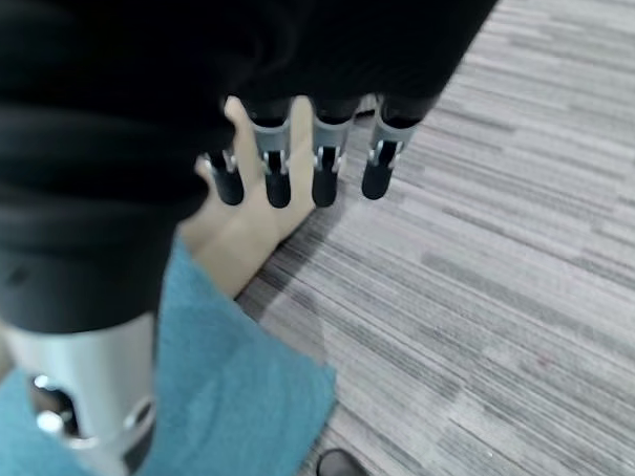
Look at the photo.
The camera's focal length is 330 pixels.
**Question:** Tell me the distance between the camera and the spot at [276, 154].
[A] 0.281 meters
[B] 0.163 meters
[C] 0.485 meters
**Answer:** [B] 0.163 meters

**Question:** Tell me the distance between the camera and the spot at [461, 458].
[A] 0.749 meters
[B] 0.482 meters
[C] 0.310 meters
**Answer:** [B] 0.482 meters

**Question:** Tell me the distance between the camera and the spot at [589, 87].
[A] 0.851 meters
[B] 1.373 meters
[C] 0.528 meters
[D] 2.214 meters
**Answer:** [A] 0.851 meters

